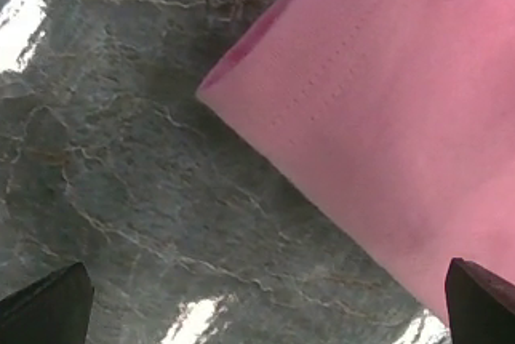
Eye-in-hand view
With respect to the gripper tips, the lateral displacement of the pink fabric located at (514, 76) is 6.5 centimetres right.
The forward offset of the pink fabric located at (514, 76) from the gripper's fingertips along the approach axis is 5.0 centimetres.
